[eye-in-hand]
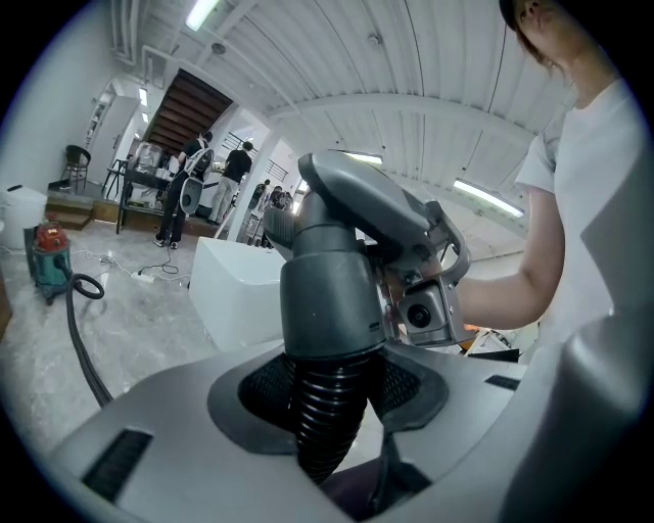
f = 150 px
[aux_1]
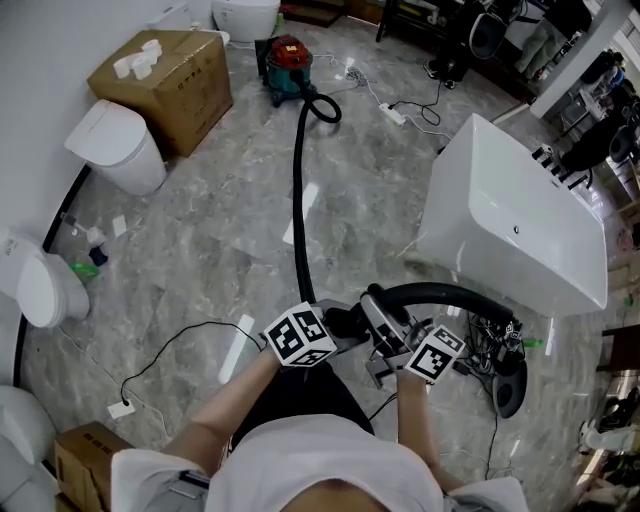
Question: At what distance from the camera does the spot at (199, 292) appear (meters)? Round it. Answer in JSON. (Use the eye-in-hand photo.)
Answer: {"answer_m": 1.0}

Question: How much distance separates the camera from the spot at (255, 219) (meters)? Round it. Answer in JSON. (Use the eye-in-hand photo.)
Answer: {"answer_m": 3.5}

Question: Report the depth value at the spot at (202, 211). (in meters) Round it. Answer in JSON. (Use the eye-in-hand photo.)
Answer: {"answer_m": 2.6}

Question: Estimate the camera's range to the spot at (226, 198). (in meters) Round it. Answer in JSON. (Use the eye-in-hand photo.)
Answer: {"answer_m": 2.7}

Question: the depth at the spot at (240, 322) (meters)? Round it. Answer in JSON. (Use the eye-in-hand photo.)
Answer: {"answer_m": 0.9}

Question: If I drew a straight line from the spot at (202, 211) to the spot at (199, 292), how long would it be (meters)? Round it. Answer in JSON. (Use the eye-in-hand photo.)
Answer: {"answer_m": 2.5}

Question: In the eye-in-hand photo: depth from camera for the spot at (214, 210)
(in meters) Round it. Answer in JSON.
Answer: {"answer_m": 2.6}

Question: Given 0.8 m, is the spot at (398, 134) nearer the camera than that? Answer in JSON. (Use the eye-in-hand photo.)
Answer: {"answer": false}

